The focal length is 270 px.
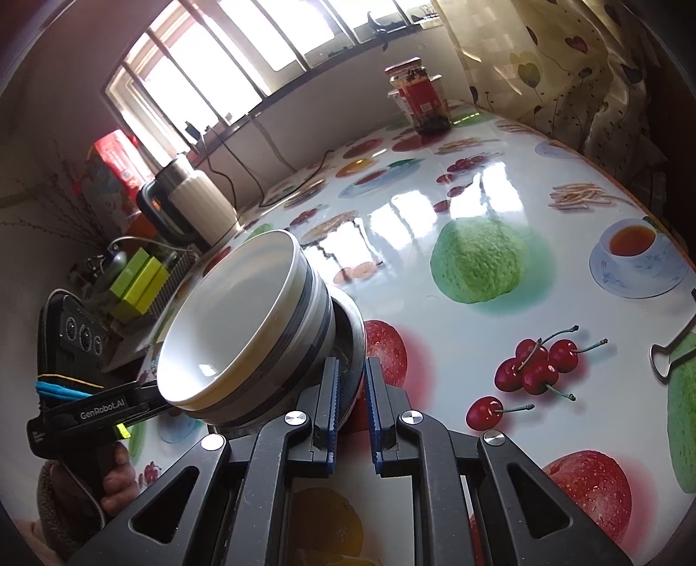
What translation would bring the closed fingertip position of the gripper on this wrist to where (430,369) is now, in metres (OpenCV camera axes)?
(0.046, 0.005, 0.014)

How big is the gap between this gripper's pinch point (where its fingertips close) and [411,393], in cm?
4.1

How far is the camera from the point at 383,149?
435mm

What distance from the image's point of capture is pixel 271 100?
538 millimetres

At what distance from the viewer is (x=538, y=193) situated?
6.87 inches

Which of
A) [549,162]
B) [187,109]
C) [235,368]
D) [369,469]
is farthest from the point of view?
[187,109]

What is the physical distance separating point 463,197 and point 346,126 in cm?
50.2

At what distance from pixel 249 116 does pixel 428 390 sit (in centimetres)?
75.4

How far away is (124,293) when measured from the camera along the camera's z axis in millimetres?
517

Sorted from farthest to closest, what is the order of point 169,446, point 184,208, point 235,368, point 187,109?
1. point 187,109
2. point 184,208
3. point 169,446
4. point 235,368

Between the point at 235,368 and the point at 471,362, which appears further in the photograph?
the point at 471,362

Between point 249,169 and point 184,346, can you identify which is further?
point 249,169

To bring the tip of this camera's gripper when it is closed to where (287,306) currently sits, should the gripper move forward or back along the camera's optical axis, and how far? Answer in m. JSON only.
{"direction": "back", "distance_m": 0.029}

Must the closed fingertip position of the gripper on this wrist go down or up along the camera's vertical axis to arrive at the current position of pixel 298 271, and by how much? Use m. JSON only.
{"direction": "up", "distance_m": 0.047}

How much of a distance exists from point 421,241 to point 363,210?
0.371 ft

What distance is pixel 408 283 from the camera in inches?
7.66

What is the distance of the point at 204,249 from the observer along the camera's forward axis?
546mm

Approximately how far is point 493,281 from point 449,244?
55mm

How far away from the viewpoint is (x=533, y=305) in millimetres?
129

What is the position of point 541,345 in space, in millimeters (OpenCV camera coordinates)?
(103, 26, 113)

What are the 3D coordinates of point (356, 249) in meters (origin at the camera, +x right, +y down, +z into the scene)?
(0.009, -0.045, 0.259)

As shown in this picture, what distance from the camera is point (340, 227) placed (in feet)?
1.009

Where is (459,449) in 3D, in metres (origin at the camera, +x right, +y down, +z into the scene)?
(0.033, 0.046, 0.065)

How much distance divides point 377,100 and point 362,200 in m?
0.409

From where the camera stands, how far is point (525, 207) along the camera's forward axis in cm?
17.5

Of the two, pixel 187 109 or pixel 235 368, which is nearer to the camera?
pixel 235 368

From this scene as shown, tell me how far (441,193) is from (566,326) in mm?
184
